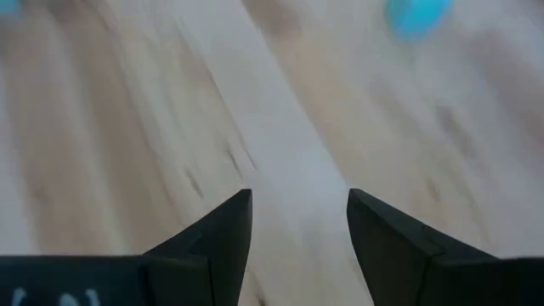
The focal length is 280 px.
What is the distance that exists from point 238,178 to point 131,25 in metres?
0.13

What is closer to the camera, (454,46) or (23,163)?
(23,163)

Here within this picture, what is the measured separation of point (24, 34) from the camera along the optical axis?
184 mm

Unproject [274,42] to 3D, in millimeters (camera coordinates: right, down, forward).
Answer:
(-1, -75, 183)

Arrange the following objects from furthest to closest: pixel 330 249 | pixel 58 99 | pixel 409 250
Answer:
pixel 58 99, pixel 330 249, pixel 409 250

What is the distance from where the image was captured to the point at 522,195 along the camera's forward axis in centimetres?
15.6

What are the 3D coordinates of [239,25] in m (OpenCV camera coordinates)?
(-0.025, -0.088, 0.187)

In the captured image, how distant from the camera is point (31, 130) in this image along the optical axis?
165 mm

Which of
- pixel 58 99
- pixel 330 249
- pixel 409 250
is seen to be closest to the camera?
pixel 409 250

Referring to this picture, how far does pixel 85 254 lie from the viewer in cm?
14.7

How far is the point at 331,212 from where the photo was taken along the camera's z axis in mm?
153

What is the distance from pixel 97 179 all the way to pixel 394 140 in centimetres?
17.5

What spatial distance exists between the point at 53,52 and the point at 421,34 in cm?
24.6

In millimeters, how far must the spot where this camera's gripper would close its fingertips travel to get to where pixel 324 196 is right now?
50

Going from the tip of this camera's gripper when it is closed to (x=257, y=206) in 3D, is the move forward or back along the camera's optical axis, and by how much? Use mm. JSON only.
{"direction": "forward", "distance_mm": 45}

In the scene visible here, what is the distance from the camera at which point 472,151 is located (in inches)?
6.43

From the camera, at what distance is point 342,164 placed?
0.528 ft

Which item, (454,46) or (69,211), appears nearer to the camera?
(69,211)

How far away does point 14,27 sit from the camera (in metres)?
0.18

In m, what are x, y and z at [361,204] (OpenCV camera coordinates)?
(0.028, 0.016, 0.091)

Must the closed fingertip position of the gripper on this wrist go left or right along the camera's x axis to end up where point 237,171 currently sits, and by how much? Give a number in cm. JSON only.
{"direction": "left", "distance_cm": 3.3}

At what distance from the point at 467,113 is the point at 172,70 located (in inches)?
7.39

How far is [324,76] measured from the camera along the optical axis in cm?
17.7

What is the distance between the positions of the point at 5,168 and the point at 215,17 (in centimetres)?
15.7

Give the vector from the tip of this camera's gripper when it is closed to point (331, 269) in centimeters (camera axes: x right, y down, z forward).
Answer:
(1.8, 4.2, 3.6)

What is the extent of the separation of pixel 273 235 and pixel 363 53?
0.426ft
